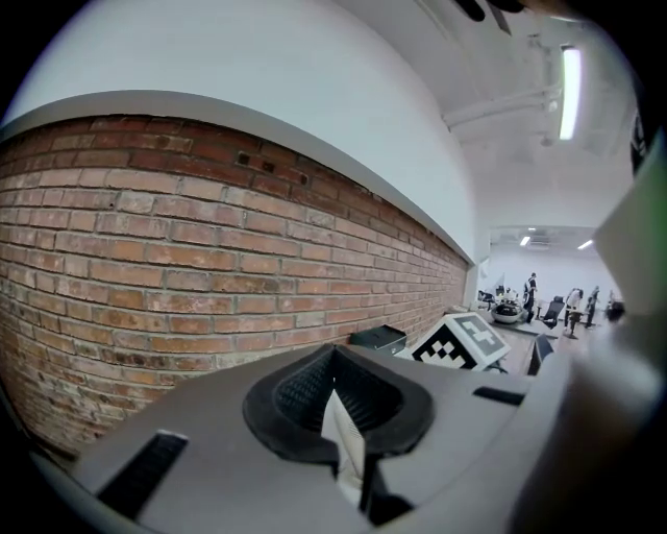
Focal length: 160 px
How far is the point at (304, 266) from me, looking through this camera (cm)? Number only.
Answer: 50.5
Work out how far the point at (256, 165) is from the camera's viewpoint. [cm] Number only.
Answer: 38.6
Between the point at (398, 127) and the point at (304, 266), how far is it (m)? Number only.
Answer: 0.767
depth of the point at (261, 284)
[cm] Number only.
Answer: 42.7
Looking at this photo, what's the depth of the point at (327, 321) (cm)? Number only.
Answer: 57.5
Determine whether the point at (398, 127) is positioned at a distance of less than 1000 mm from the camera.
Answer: yes
